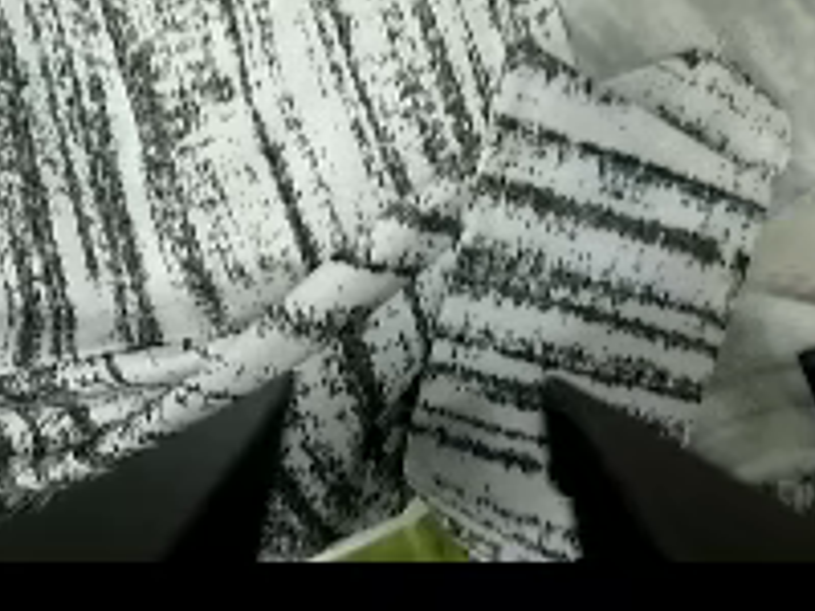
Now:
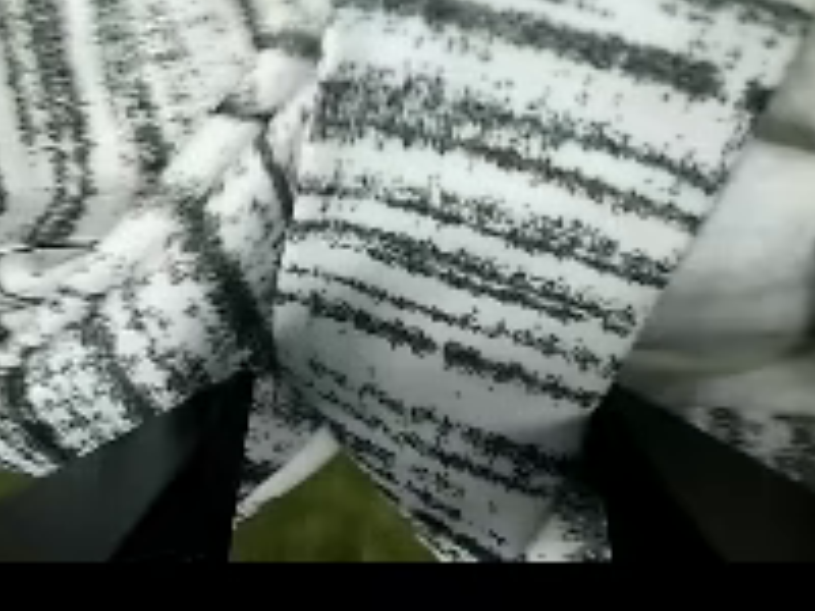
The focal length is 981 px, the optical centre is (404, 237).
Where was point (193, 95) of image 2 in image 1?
[224, 231]
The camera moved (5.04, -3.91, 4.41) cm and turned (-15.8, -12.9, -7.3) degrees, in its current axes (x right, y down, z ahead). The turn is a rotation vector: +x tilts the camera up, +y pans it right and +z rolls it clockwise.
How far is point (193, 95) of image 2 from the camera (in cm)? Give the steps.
Same point in image 1: (224, 231)
Lens distortion: small
With the camera's turn undone = (224, 231) rotated by (15.8, 12.9, 7.3) degrees = (465, -55)
Shift in x = 465 − 193 = 272 px
Pixels from centre = 465 − 404 = 61 px
Depth = (focal length × move right − pixels from centre × move ahead) ÷ shift = (981 × 5.04 − 61 × 4.41) ÷ 272 = (4944.24 − 269.01) ÷ 272 = 4675.23 ÷ 272 = 17.2 cm
